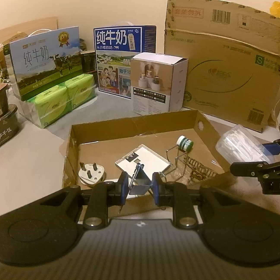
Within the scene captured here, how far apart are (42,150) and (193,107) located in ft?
1.667

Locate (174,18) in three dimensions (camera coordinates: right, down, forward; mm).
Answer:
(111, -385, 393)

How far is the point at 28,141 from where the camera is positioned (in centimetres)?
40.6

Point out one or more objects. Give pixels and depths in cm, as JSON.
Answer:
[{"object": "binder clip", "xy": [140, 181], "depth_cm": 14.3}, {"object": "cardboard tray", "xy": [136, 123], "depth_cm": 39.9}]

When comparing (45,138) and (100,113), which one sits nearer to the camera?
(45,138)

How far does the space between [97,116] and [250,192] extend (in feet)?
1.601

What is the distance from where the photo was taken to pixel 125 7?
0.915 meters

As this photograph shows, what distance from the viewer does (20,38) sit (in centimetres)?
86.4

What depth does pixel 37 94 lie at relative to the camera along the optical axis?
44.3cm

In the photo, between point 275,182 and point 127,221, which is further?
point 275,182

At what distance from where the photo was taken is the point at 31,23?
3.291ft

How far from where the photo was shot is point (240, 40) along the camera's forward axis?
0.327 meters

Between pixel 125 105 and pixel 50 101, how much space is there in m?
0.261

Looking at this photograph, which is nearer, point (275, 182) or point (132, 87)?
point (275, 182)

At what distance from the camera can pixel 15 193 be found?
0.269 m

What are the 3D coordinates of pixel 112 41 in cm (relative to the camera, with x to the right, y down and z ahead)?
(-10.1, -35.0, 49.0)

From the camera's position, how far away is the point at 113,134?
404mm

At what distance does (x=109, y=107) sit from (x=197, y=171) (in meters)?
0.376
